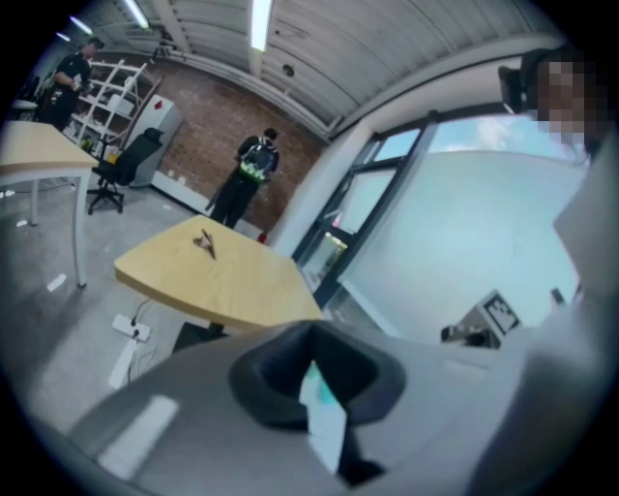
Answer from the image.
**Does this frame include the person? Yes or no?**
Yes

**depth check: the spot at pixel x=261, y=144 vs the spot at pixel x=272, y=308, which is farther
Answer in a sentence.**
When the spot at pixel x=261, y=144 and the spot at pixel x=272, y=308 are compared by camera distance, the farther is the spot at pixel x=261, y=144.

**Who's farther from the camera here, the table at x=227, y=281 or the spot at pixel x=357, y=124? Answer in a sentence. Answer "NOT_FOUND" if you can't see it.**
Depth comparison of the table at x=227, y=281 and the spot at pixel x=357, y=124: the farther is the spot at pixel x=357, y=124.

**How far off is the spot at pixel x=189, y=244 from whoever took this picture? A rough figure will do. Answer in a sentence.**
Seen from the camera, the spot at pixel x=189, y=244 lies at a depth of 0.41 m.

